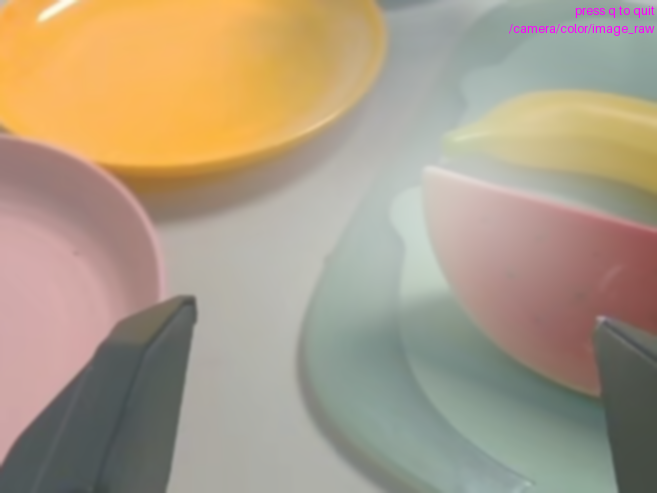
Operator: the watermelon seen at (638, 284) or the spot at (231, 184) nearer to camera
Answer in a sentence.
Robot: The watermelon seen at (638, 284) is closer to the camera.
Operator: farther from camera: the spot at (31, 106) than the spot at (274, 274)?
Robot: yes
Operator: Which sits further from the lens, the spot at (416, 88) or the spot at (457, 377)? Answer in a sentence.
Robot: The spot at (416, 88) is deeper.
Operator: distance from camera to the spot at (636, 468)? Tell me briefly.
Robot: Estimated at 4.2 inches.
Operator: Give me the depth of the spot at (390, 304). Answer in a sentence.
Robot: I'd estimate 10.3 inches.
